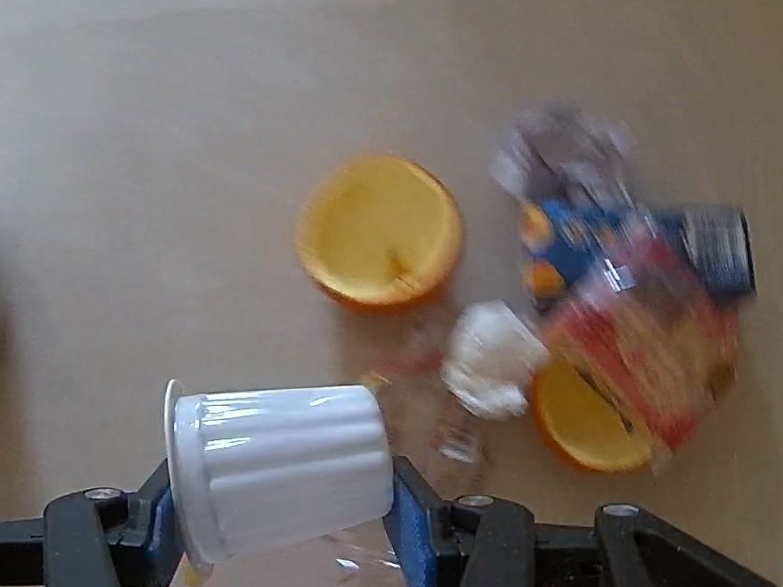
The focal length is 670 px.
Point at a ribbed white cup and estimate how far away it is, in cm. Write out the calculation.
Pixel: (267, 469)
Edge pixels: (169, 477), (386, 438)
Span in the image = √((386 − 169)² + (477 − 438)²) = 220 px
Real span ≈ 4.1 cm
Distance from the camera = focal length × real span ÷ span in the image = 670 × 4.1 ÷ 220 = 12.5 cm
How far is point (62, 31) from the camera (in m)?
0.42
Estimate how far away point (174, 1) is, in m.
0.41
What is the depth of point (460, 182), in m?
0.34
